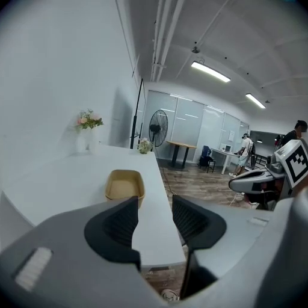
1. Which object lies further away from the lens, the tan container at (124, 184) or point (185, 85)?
Point (185, 85) sits farther back.
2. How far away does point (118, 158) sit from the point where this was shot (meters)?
Estimated at 0.626 m.
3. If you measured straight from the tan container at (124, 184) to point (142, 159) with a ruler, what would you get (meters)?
I get 0.377 m.
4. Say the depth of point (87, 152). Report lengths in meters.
0.622 m.
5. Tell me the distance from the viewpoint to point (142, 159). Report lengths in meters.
Approximately 0.703 m.
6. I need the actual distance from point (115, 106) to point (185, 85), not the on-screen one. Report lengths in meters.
I get 3.045 m.
